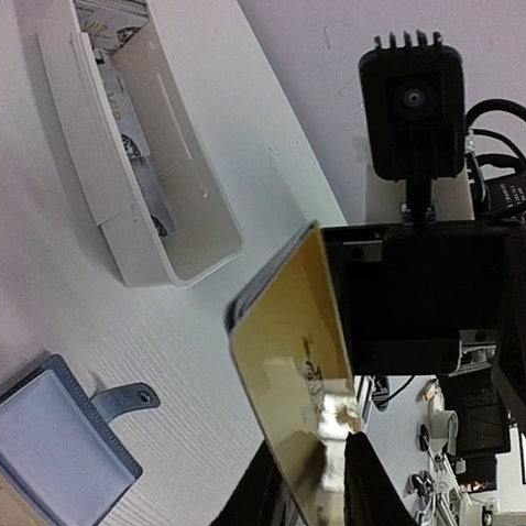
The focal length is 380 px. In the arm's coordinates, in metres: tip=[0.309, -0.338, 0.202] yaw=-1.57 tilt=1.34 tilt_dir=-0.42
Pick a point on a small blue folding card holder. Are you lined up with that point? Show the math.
Small blue folding card holder: pixel (45, 435)
Where the gripper would land if lowered vertically: (51, 440)
Error right in the image ≈ -0.004 m
Error up in the image ≈ 0.002 m
Image right, in the arm's axes = (cos(yaw), sin(yaw)) = (cos(-1.57), sin(-1.57)) = (0.001, -1.000)
Image up, in the arm's axes = (-sin(yaw), cos(yaw)) = (1.000, 0.001)
Move = error right * image right + error up * image up = -0.004 * (0.001, -1.000) + 0.002 * (1.000, 0.001) = (0.002, 0.004) m
Target = tip + move = (0.309, -0.338) + (0.002, 0.004) = (0.311, -0.334) m
Length of the move = sqrt(0.002^2 + 0.004^2) = 0.004 m
Lined up (within 0.02 m)? 0.004 < 0.02, so yes
